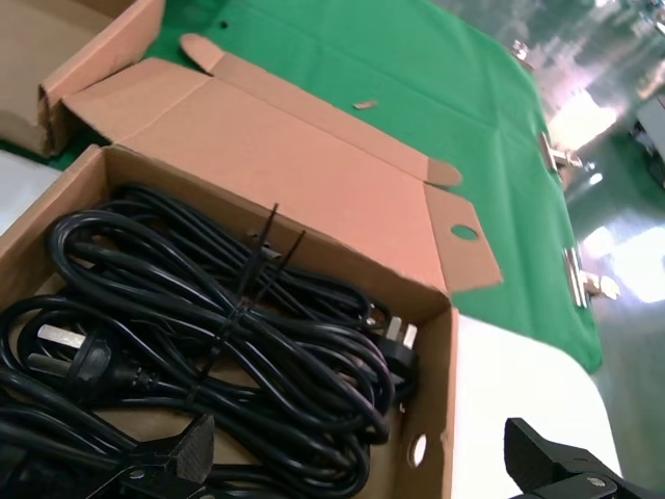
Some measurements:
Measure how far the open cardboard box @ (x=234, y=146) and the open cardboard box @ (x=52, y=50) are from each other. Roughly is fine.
About 17 cm, straight-line.
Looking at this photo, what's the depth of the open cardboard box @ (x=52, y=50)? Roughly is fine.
Estimated at 32 cm.
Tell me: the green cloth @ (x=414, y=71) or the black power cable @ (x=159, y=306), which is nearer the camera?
Going with the black power cable.
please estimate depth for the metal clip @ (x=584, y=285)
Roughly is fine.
Close to 47 cm.
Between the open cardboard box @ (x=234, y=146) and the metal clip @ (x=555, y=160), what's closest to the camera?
The open cardboard box is the nearer one.
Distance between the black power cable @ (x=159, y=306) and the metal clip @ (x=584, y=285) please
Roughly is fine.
My estimate is 46 cm.
